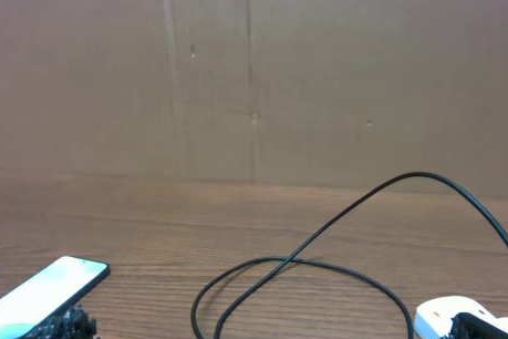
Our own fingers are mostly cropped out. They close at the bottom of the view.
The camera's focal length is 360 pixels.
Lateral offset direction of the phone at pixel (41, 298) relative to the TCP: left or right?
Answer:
left
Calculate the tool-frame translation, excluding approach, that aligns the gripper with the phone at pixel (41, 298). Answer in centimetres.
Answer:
left: 24.7, down: 18.0
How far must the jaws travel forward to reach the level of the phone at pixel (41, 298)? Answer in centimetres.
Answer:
22.2
